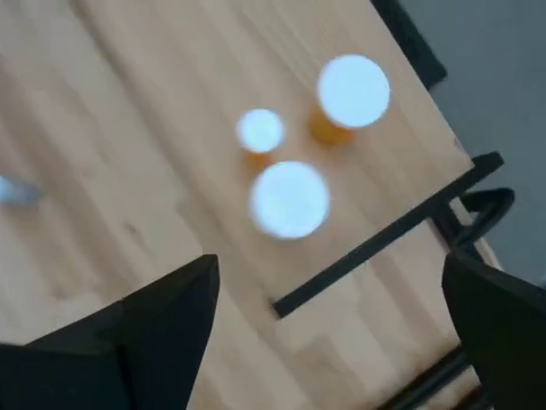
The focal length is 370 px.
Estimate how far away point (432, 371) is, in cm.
43.0
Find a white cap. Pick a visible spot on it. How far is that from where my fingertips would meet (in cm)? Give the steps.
Where the fingertips would meet: pixel (334, 269), depth ~ 10.9 cm
White cap: pixel (353, 89), depth ~ 22.9 cm
Ahead = object depth - fingertip depth = 22.9 - 10.9 = 12.0 cm
Right of the fingertips ~ 2.3 cm
Down from the fingertips ~ -9.2 cm
Distance = sqrt(ahead**2 + right**2 + down**2) = sqrt(12.0**2 + 2.3**2 + (-9.2)**2) = 15.3 cm
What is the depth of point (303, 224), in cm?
21.7
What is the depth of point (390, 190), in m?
0.291
